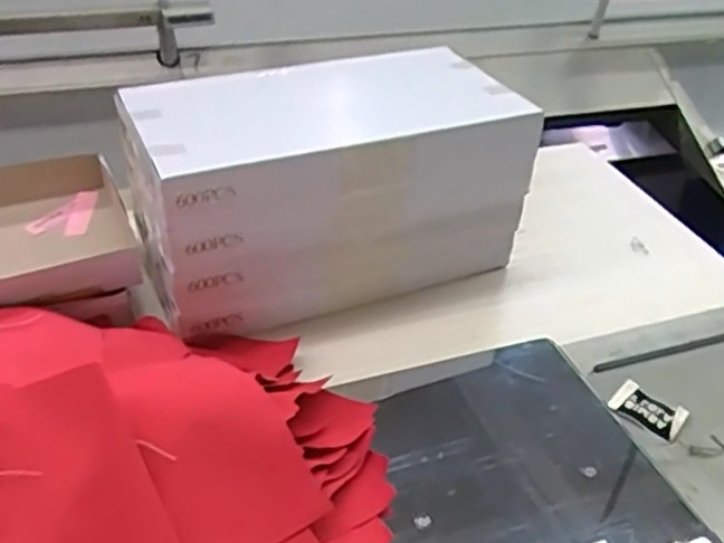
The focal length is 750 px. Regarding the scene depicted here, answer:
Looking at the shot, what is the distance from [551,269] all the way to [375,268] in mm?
179

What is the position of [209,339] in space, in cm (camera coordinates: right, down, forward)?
(-12.0, 5.3, 59.1)

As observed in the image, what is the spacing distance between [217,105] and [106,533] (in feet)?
1.194

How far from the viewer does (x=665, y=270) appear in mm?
722

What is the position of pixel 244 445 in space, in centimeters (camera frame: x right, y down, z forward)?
(-6.8, 10.1, 43.6)

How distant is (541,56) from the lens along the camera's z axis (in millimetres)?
1338

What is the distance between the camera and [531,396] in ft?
1.808

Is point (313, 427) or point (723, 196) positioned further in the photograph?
point (723, 196)

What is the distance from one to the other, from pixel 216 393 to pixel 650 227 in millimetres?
513

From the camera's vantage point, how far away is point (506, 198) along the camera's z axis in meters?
0.652

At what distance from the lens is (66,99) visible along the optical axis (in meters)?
1.057

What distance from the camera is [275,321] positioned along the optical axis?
0.620m

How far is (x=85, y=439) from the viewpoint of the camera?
0.398 m

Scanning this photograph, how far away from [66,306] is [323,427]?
233mm

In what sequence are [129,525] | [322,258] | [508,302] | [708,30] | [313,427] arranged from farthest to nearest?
[708,30] > [508,302] > [322,258] > [313,427] > [129,525]

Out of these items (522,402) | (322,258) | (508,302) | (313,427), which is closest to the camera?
(313,427)

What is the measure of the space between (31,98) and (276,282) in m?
0.641

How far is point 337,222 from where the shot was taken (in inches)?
22.83

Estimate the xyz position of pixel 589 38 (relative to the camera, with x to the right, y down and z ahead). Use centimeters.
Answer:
(40.6, -41.6, 134.5)

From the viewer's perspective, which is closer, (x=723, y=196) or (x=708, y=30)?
(x=723, y=196)

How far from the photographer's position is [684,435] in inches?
20.94

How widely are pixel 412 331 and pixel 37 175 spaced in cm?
36.1

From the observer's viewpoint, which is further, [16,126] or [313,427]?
[16,126]
